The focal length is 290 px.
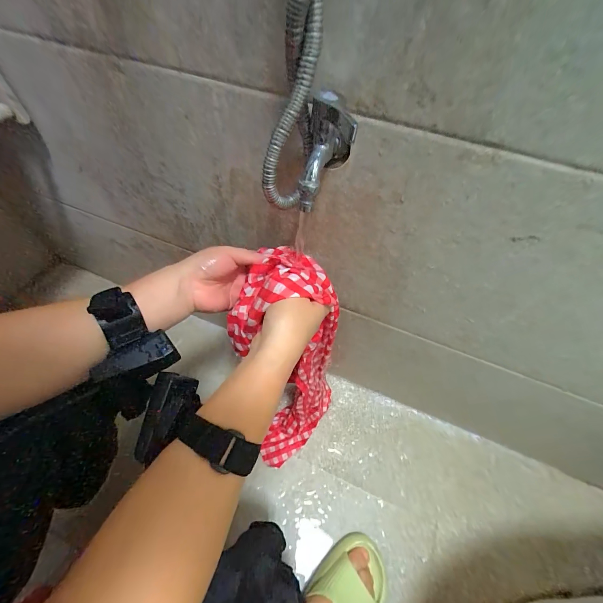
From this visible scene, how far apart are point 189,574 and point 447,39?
1.303 ft

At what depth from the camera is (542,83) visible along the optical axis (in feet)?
0.674

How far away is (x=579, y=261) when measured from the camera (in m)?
0.284

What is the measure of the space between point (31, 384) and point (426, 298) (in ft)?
1.424

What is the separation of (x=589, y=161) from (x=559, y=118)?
0.141 ft

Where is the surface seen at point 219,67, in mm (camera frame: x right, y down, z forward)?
(-91, -261, 323)

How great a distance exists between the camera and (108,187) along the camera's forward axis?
53.4 centimetres

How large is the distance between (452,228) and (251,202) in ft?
0.884

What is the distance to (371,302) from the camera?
45.8cm

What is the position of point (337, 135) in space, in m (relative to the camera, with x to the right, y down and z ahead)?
(0.033, -0.155, 0.269)

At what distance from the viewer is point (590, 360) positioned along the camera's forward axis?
36.3cm

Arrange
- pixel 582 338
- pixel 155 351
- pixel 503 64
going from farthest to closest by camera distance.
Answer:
pixel 582 338
pixel 155 351
pixel 503 64

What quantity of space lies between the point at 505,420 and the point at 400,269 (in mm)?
662

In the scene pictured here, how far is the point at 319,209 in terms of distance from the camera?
0.368 metres

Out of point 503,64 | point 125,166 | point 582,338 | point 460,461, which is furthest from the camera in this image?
point 460,461

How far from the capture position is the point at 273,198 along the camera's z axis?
0.964ft

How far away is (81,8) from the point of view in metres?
0.311

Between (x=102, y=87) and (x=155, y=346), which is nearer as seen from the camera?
(x=155, y=346)

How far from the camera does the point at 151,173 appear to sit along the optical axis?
1.482 ft

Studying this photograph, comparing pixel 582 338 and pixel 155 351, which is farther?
pixel 582 338

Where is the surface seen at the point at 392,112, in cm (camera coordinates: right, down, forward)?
(8.0, -16.7, 25.6)

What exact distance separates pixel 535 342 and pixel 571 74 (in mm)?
300

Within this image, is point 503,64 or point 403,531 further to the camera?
point 403,531
